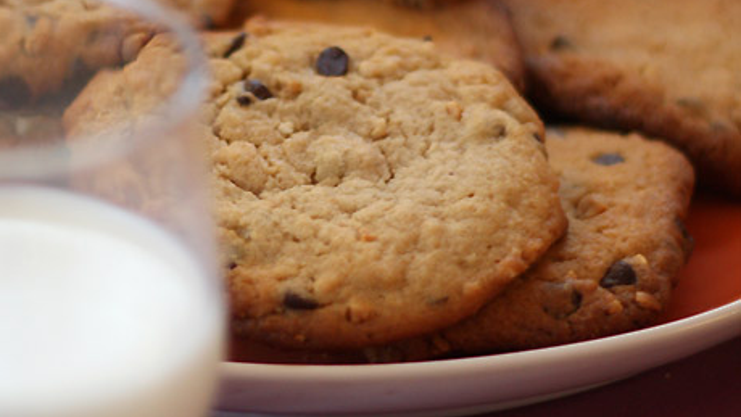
What's the real length of the round cookie at [356, 182], longest dimension (inches)? Format: JSON
=> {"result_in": 3.2}
